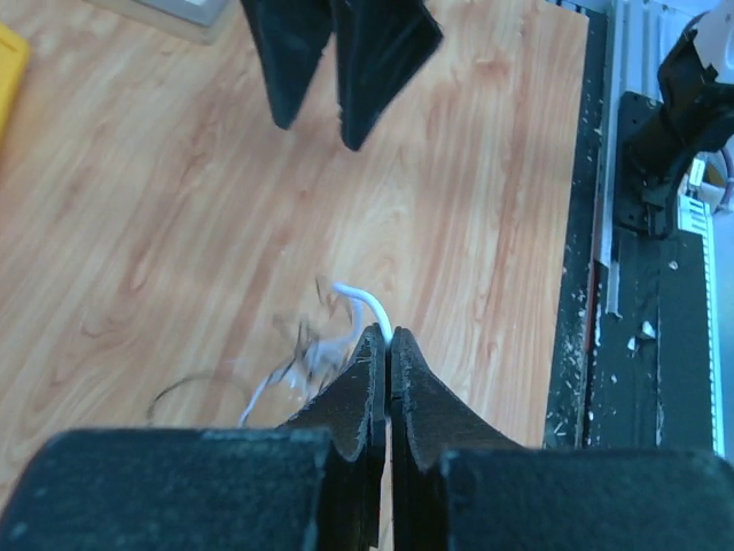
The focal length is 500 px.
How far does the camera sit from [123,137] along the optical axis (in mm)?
464

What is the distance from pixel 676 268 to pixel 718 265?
0.186ft

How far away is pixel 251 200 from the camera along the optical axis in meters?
0.46

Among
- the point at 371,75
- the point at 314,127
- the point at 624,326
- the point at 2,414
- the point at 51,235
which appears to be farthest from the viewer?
the point at 314,127

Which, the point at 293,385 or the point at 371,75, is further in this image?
the point at 293,385

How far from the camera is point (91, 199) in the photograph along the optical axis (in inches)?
17.07

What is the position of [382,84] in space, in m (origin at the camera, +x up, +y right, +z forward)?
(0.103, 0.009, 0.269)

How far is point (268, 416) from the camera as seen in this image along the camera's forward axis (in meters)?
0.38

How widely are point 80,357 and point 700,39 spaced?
1.906ft

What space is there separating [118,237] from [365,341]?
0.36 metres

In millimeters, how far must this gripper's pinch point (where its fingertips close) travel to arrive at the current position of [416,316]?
288

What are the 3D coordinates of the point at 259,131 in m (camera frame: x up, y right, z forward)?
(0.141, -0.104, 0.491)

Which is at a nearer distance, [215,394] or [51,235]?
[215,394]

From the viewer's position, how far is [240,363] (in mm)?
395

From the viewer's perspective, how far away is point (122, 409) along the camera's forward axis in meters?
0.37

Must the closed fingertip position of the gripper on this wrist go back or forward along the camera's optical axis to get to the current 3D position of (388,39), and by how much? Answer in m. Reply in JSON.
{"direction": "forward", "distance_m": 0.108}

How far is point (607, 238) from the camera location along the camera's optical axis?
19.74 inches

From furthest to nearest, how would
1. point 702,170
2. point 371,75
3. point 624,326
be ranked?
point 702,170 → point 624,326 → point 371,75

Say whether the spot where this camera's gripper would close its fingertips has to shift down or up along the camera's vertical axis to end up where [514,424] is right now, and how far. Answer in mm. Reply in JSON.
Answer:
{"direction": "down", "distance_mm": 105}

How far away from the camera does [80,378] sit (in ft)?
1.22

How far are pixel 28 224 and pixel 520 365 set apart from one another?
0.43 m

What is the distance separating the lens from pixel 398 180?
1.613 ft

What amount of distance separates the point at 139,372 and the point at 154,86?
0.28m

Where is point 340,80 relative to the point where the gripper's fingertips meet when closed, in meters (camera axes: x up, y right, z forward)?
(0.118, -0.020, 0.106)

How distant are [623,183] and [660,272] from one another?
4.22 inches

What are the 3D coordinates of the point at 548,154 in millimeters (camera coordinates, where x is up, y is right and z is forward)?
(134, 201, 539)

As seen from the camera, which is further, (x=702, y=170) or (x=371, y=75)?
(x=702, y=170)
